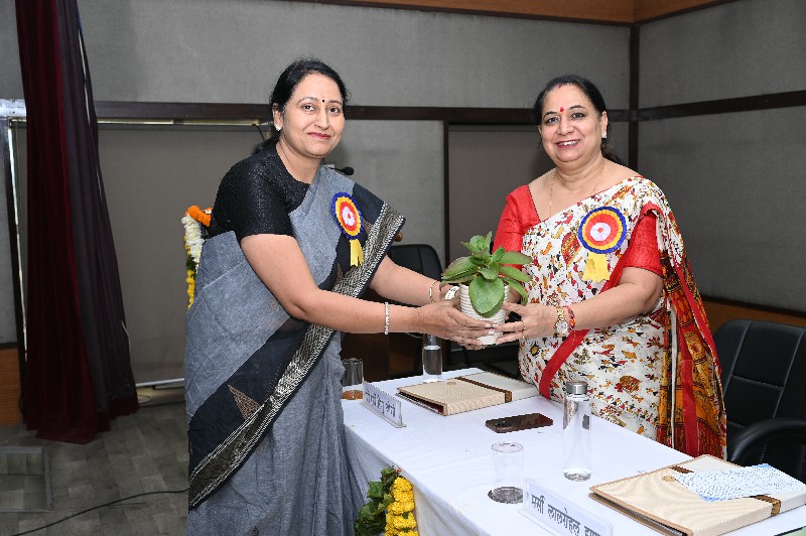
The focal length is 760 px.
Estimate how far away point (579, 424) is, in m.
1.471
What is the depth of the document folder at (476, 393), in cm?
203.6
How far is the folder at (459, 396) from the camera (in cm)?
203.6
